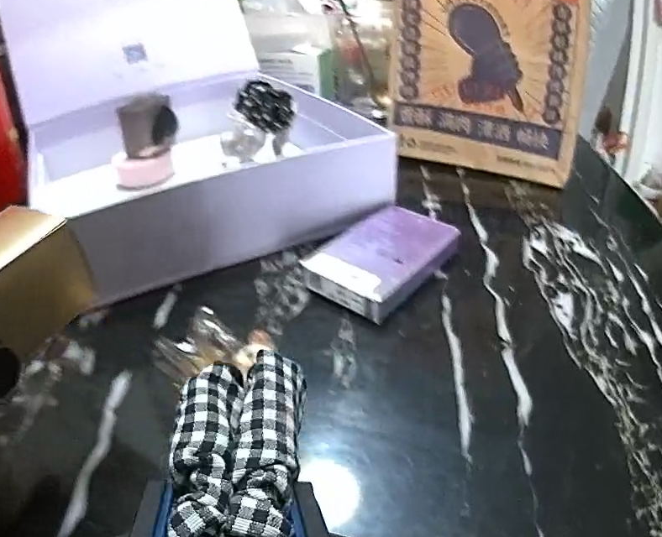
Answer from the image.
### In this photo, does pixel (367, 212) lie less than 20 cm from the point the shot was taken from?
no

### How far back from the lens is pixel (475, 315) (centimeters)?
26.6 cm

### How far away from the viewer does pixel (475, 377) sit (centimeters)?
22.9 cm

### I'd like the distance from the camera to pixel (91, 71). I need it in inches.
16.2 in

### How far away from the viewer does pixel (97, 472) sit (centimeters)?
18.1 cm

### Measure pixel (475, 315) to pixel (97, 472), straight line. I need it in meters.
0.198 m

